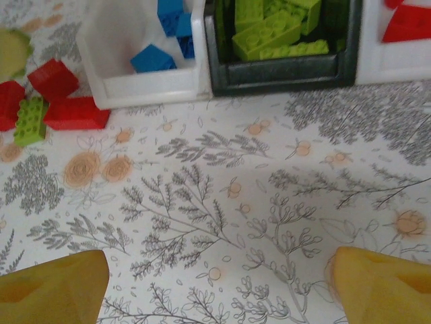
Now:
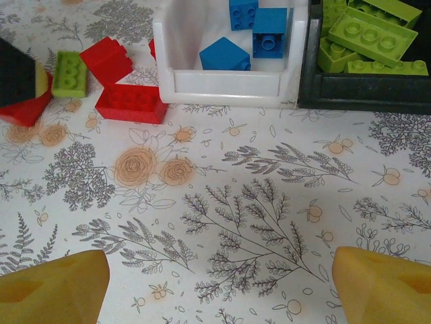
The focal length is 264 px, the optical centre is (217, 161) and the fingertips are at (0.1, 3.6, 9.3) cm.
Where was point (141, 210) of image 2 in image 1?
[86, 207]
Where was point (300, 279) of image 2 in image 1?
[220, 248]
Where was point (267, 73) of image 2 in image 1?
[182, 70]
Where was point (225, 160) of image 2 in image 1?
[158, 154]
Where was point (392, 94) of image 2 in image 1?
[291, 74]
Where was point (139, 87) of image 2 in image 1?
[81, 98]
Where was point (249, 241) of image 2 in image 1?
[177, 222]
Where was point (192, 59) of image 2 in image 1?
[129, 67]
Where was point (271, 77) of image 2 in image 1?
[185, 73]
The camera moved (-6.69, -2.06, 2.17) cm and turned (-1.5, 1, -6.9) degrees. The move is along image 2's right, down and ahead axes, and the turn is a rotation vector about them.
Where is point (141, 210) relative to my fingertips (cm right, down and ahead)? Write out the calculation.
Match in image 1: (86, 207)
Lens distortion: small
With the camera's turn undone = (86, 207) rotated by (1.5, -1, 6.9) degrees = (76, 184)
Disparity in x = 76 − 141 = -65 px
Pixels from centre = 76 − 217 = -141 px
Depth = (focal length × move right − pixels from centre × move ahead) ÷ disparity = (264 × (-6.69) − (-141) × 2.17) ÷ (-65) = (-1766.16 − (-305.97)) ÷ (-65) = -1460.19 ÷ (-65) = 22.5 cm
Right of the camera = (x − centre x) × depth ÷ focal length = (141 − 217) × 22.5 ÷ 264 = -6.5 cm
Down from the camera = (y − centre y) × depth ÷ focal length = (210 − 161) × 22.5 ÷ 264 = 4.2 cm
Offset = (right, down, depth) − fingertips = (-6.5, 4.2, 22.5) − (0.1, 3.6, 9.3) = (-6.6, 0.6, 13.2) cm
Would the fingertips close on that exact spot? no
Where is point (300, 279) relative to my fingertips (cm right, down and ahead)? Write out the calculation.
Match in image 1: (220, 248)
Lens distortion: small
With the camera's turn undone = (220, 248) rotated by (1.5, -1, 6.9) degrees = (205, 240)
Disparity in x = 205 − 300 = -95 px
Pixels from centre = 205 − 217 = -12 px
Depth = (focal length × move right − pixels from centre × move ahead) ÷ disparity = (264 × (-6.69) − (-12) × 2.17) ÷ (-95) = (-1766.16 − (-26.04)) ÷ (-95) = -1740.12 ÷ (-95) = 18.3 cm
Right of the camera = (x − centre x) × depth ÷ focal length = (300 − 217) × 18.3 ÷ 264 = 5.8 cm
Down from the camera = (y − centre y) × depth ÷ focal length = (279 − 161) × 18.3 ÷ 264 = 8.2 cm
Offset = (right, down, depth) − fingertips = (5.8, 8.2, 18.3) − (0.1, 3.6, 9.3) = (5.7, 4.6, 9.0) cm
Would the fingertips close on that exact spot? no
